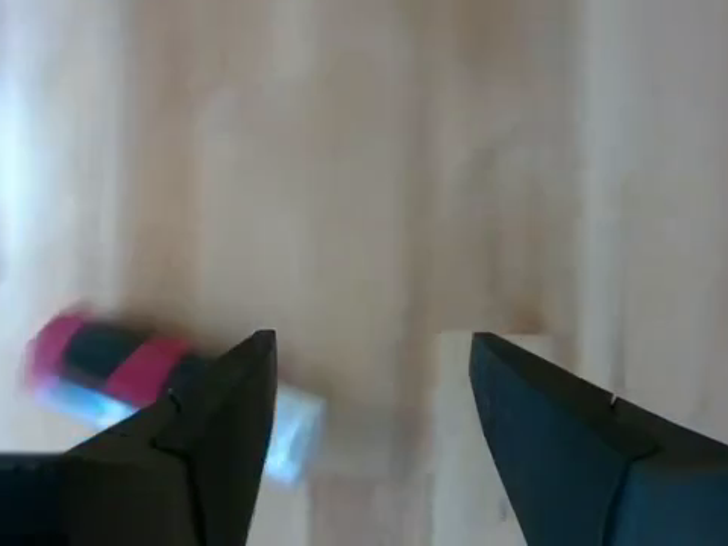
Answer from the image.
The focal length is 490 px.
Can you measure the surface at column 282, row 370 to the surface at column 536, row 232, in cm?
about 9.6 centimeters
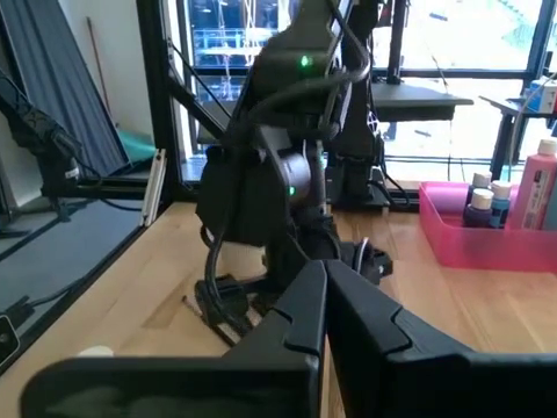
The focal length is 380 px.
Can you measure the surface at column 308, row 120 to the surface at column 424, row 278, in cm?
about 32.5 centimeters
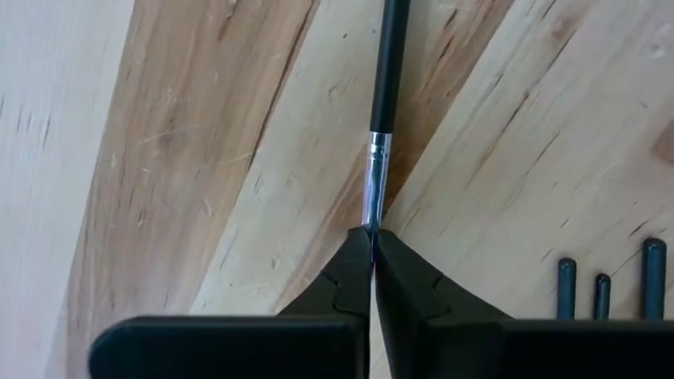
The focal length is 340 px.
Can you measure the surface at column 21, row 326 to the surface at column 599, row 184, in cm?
about 19.3 centimeters
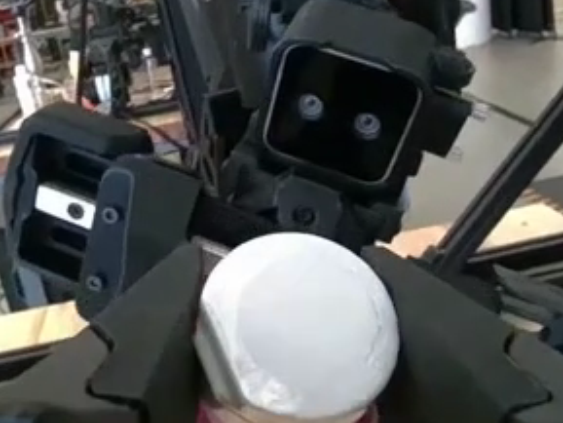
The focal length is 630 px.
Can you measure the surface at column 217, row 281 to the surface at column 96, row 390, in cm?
about 3.1 centimeters
